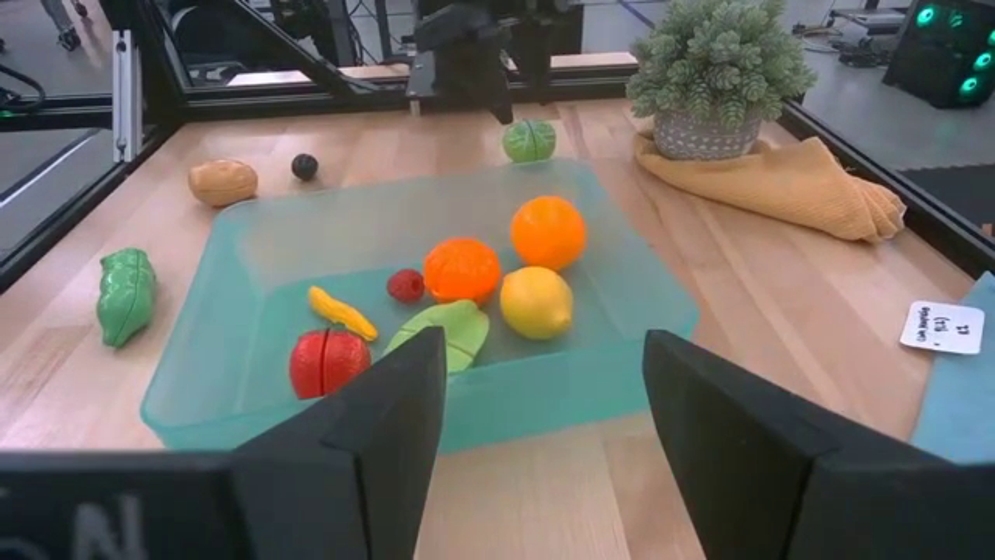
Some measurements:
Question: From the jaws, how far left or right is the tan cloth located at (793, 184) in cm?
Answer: 23.5 centimeters right

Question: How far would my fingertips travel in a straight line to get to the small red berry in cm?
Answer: 24.6 centimeters

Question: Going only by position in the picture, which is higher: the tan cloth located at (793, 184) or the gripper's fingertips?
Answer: the tan cloth located at (793, 184)

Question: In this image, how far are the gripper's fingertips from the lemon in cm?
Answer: 18.8 centimeters

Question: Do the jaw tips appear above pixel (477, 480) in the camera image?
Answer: yes

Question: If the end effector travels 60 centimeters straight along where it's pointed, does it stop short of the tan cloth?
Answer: no

